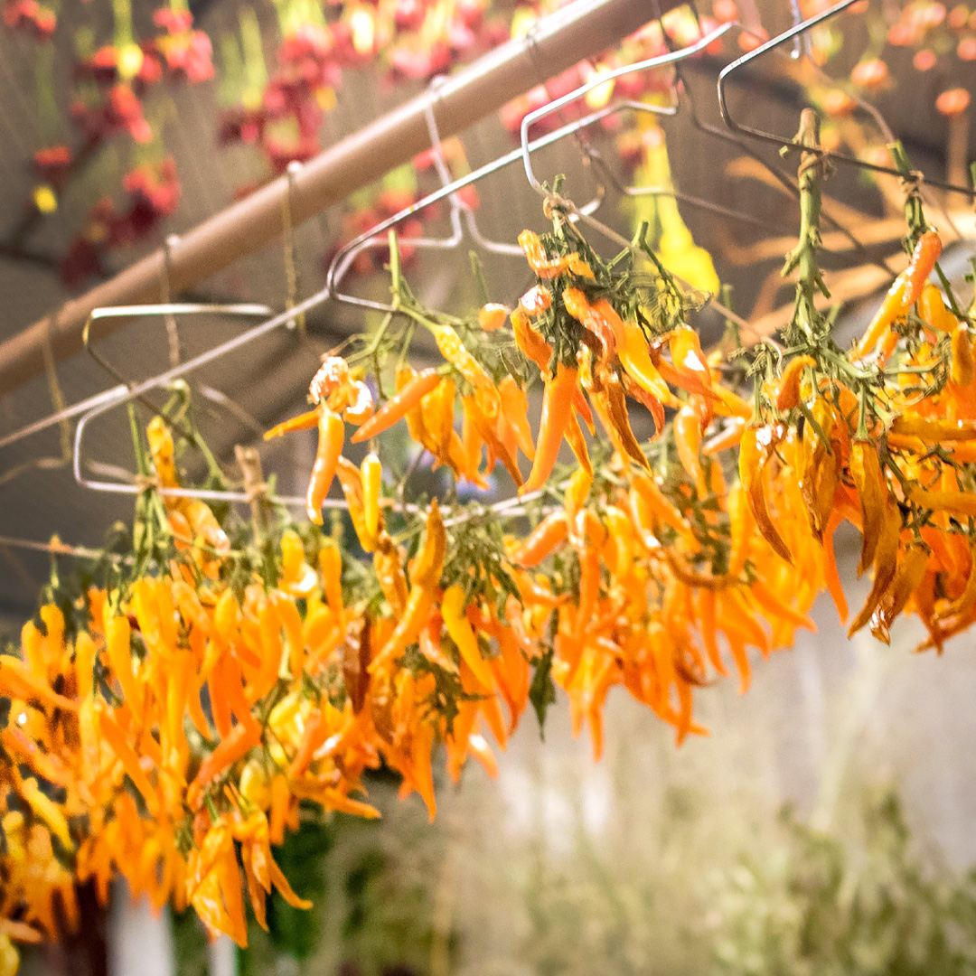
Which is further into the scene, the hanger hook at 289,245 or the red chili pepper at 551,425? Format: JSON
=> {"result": "hanger hook"}
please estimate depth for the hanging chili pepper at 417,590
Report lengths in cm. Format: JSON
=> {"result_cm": 84.1}
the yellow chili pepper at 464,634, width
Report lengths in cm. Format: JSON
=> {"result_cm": 1.4}
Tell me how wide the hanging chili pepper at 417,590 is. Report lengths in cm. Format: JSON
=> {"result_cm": 1.6}
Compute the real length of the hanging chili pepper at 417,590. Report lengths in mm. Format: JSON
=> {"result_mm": 107}
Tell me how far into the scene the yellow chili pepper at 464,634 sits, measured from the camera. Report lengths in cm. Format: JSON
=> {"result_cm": 86.0}
